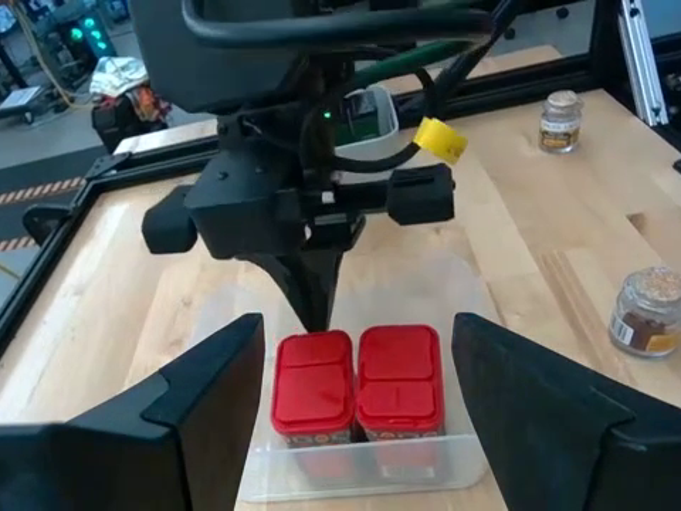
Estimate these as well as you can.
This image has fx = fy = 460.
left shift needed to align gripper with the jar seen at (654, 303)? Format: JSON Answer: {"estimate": false}
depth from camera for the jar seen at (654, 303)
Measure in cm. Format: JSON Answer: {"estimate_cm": 29.2}
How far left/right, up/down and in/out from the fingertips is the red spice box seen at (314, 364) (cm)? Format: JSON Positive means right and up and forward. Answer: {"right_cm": -1.0, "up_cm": -9.7, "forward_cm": 14.1}
